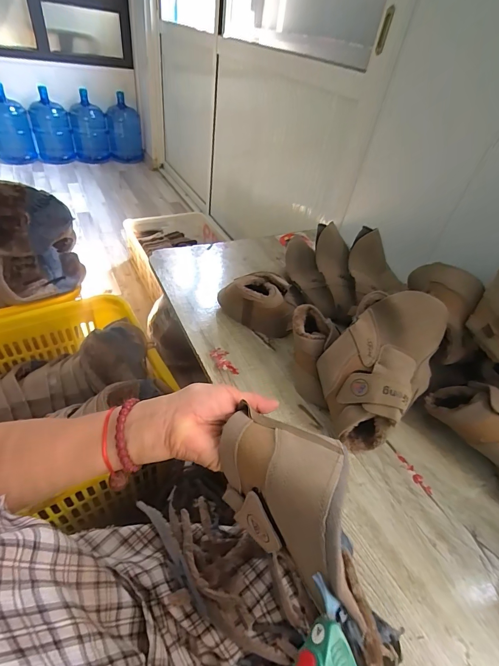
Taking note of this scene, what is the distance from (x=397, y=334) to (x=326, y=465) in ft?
1.063

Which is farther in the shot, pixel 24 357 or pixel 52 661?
pixel 24 357

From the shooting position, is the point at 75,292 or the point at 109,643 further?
the point at 75,292

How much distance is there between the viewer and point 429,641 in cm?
37.3

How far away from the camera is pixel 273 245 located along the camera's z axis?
1002 millimetres

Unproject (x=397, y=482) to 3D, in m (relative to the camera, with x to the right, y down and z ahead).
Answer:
(0.223, 0.225, 0.505)

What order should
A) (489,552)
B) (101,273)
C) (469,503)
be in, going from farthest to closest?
(101,273) > (469,503) > (489,552)

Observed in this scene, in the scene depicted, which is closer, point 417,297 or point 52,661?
point 52,661

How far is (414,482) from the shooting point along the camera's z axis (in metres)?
0.511

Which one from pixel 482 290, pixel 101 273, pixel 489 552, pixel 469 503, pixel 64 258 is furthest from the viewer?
pixel 101 273

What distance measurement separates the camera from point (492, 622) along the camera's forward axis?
395 millimetres

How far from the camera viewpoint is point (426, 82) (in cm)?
82.6

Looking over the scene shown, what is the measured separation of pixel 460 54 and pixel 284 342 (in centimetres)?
73.8

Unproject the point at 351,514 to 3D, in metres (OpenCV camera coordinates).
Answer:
(0.140, 0.248, 0.458)

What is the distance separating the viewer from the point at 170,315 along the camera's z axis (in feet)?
3.704

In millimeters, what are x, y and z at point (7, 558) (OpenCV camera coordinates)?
(-151, 141, 210)

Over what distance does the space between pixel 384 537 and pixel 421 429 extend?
0.674 ft

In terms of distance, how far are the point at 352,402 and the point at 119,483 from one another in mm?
329

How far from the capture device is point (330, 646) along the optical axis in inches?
7.99

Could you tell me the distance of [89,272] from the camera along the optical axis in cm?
174.8

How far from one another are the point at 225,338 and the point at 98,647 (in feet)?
1.612

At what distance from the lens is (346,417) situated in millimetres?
501

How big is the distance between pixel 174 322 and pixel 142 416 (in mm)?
849
